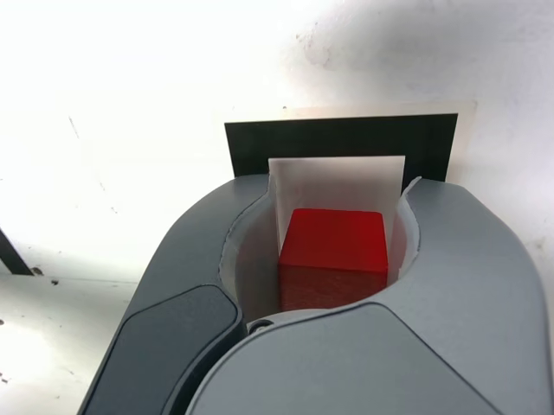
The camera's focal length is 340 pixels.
1. Which is nearer to the camera, would you say: the spot at [177, 241] or the spot at [506, 169]?
The spot at [177, 241], I think.
2. Which is the closer of the two, the spot at [129, 297] or the spot at [106, 121]?
The spot at [106, 121], it seems.
3. Which is nearest the camera out of the spot at [125, 341] and the spot at [209, 72]?
The spot at [125, 341] is closer.
4. Estimate the true distance between the spot at [106, 121] and the spot at [522, 170].
Approximately 7 inches.
5. Please tell me the depth of the spot at [522, 170] as seen from the camera.
It's about 6 inches away.
6. How distant is the spot at [177, 241] from the spot at [506, 169]?
~5 inches
